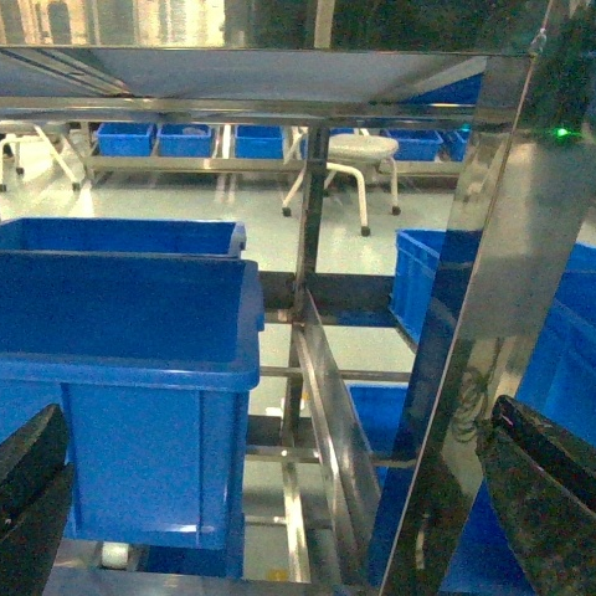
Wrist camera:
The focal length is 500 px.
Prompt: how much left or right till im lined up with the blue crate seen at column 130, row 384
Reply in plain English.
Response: Roughly 77 mm to the left for the blue crate seen at column 130, row 384.

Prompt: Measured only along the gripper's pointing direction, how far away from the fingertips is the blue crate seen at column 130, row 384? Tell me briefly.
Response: 189 mm.

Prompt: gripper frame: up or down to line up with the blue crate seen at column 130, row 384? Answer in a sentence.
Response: In the gripper's frame, the vertical direction toward the blue crate seen at column 130, row 384 is down.

